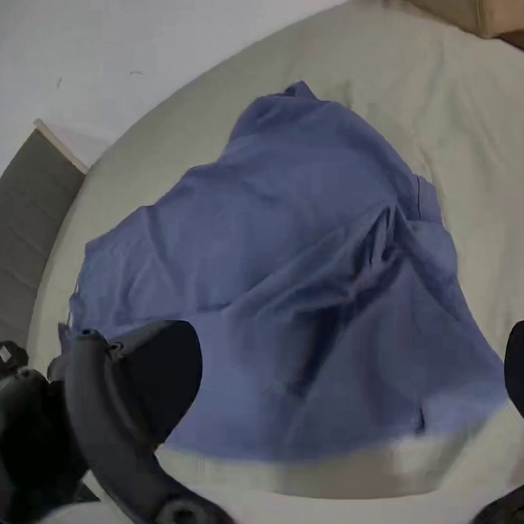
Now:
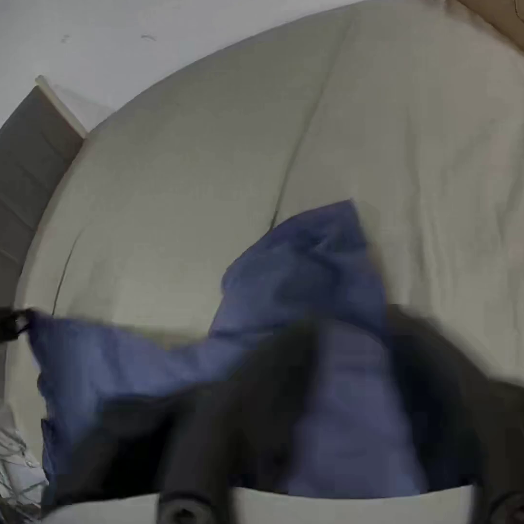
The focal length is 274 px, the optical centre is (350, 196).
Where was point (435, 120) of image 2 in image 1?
[369, 75]
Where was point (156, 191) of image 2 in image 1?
[167, 174]
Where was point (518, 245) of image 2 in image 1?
[430, 127]
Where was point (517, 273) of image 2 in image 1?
[431, 142]
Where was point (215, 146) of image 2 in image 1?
[212, 131]
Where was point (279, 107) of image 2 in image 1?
[258, 95]
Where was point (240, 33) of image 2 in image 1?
[218, 55]
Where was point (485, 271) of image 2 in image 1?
[406, 145]
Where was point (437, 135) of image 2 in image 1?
[371, 83]
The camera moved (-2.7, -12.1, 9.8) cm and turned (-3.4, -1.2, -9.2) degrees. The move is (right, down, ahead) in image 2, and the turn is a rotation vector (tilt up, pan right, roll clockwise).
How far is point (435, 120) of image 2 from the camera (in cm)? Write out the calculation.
In image 1: (369, 75)
Lens distortion: too large to triangulate
Depth by eye ~ 30.3 cm
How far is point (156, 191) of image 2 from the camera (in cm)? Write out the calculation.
In image 1: (167, 174)
Lens distortion: too large to triangulate
Depth by eye ~ 37.3 cm
